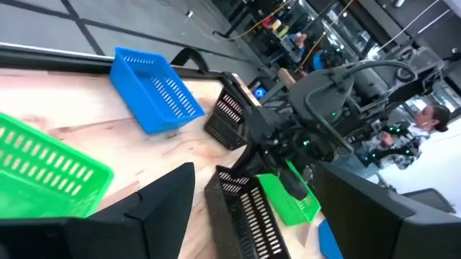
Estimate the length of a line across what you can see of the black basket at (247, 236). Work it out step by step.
Real span ≈ 10.1 cm
Edge pixels: (212, 227), (271, 210)
Span in the image = √((271 - 212)² + (227 - 210)²) = 61 px
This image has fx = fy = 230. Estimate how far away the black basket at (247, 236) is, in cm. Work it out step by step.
Distance from the camera = focal length × real span / span in the image = 230 × 10.1 / 61 = 38.1 cm
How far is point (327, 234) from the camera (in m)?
0.574
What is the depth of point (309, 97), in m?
0.293
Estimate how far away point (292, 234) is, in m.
0.513
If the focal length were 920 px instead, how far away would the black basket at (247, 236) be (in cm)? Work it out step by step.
Distance from the camera = focal length × real span / span in the image = 920 × 10.1 / 61 = 152.3 cm
